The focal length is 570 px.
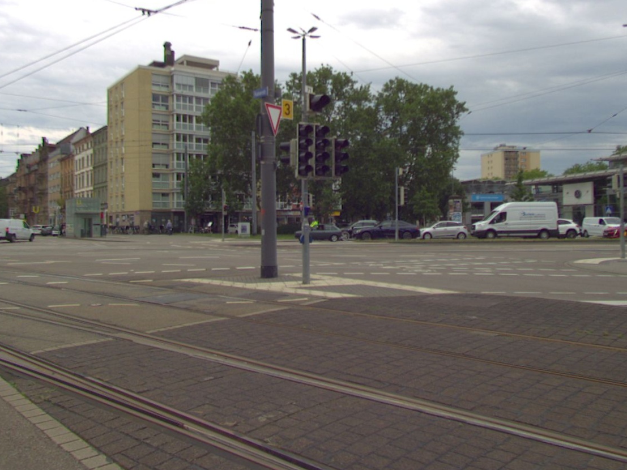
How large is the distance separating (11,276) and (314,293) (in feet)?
30.6

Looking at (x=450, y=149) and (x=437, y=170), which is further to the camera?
(x=450, y=149)

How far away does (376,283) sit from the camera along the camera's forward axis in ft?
39.3

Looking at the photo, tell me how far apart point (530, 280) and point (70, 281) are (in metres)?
11.2

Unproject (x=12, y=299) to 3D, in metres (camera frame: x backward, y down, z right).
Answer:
(-10.42, 1.16, -5.58)

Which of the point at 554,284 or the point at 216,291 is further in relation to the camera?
the point at 554,284

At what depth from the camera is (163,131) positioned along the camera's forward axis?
7879 cm

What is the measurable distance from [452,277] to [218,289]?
226 inches

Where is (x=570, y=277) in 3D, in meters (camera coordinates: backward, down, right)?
(-14.47, 1.04, 6.50)

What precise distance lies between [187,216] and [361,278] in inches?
2195

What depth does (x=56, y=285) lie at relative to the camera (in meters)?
13.0

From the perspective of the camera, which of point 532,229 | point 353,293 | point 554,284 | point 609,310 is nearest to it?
point 609,310

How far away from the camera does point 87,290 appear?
39.3ft

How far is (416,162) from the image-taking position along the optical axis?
6467cm

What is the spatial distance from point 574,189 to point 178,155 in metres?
54.2

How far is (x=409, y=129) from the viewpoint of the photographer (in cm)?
6663

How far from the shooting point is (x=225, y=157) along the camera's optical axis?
67.8 m

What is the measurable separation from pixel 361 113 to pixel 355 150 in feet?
35.1

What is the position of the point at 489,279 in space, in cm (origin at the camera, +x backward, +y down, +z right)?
(-1345, 100, 414)

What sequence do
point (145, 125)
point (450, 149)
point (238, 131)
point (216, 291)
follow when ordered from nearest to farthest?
point (216, 291)
point (238, 131)
point (450, 149)
point (145, 125)

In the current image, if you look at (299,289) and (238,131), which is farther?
(238,131)

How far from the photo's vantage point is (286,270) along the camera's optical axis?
50.5ft

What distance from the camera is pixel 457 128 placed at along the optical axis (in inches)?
2799
